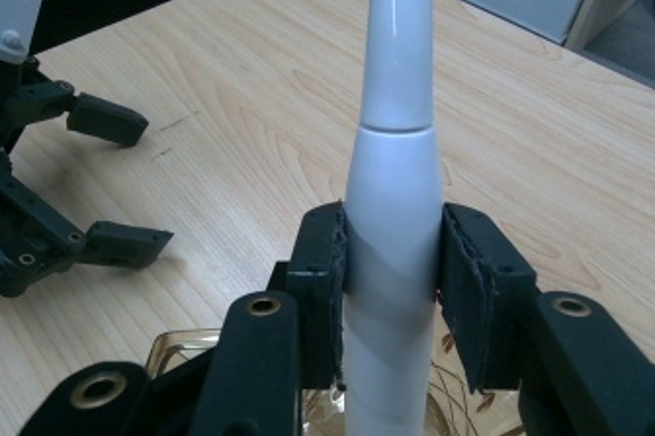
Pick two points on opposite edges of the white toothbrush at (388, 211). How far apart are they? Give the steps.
Real span: about 2.1 cm
Endpoints: (345, 211), (440, 211)
Span in the image = 440 - 345 = 95 px
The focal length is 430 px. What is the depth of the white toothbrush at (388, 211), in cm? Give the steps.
Depth = focal length * real span / span in the image = 430 * 2.1 / 95 = 9.5 cm
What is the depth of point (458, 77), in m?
0.321
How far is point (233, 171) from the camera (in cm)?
26.3
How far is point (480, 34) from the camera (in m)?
0.355
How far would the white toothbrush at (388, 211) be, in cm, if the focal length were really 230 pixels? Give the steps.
Depth = focal length * real span / span in the image = 230 * 2.1 / 95 = 5.1 cm
